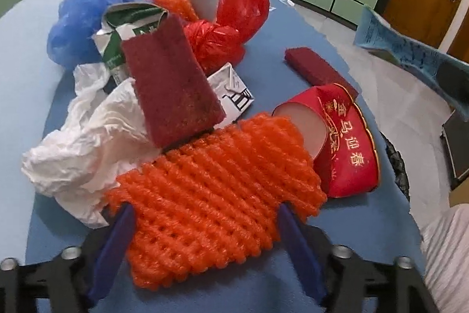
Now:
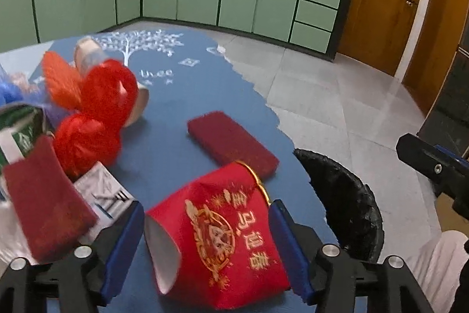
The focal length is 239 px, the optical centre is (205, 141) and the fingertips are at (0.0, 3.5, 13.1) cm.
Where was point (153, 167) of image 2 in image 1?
[262, 79]
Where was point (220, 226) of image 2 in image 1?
[330, 127]
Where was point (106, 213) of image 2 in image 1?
[236, 105]
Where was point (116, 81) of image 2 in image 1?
[254, 0]
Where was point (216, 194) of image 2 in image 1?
[328, 101]
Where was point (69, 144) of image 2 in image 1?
[202, 41]
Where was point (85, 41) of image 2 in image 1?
out of view
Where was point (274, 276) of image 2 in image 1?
[366, 174]
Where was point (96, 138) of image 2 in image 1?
[230, 40]
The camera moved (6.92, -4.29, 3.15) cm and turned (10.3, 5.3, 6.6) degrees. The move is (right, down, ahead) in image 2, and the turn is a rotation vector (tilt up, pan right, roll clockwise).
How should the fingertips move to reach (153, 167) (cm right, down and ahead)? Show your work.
In image 1: (262, 79)
Lens distortion: small
Corrected for the turn = (262, 79) rotated by (-10.3, -5.3, -6.6) degrees = (233, 119)
Shift in x = 233 - 153 = 80 px
Pixels from centre = 233 - 205 = 28 px
Depth = (focal length * move right - pixels from centre * move ahead) / shift = (239 * 6.92 - 28 * 3.15) / 80 = (1653.88 - 88.2) / 80 = 1565.68 / 80 = 19.6 cm
Right of the camera = (x - centre x) * depth / focal length = (153 - 205) * 19.6 / 239 = -4.3 cm
Down from the camera = (y - centre y) * depth / focal length = (167 - 141) * 19.6 / 239 = 2.1 cm
From the fingertips = (right, down, depth) - fingertips = (-4.3, 2.1, 19.6) - (0.0, 3.5, 13.1) = (-4.3, -1.4, 6.5) cm
Between the fingers? no
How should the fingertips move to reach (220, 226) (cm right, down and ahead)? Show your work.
In image 1: (330, 127)
Lens distortion: too large to triangulate
Depth by eye ~ 13.3 cm
Right of the camera ~ 0.8 cm
Down from the camera ~ 5.0 cm
From the fingertips = (right, down, depth) - fingertips = (0.8, 5.0, 13.3) - (0.0, 3.5, 13.1) = (0.8, 1.5, 0.2) cm
Between the fingers? maybe
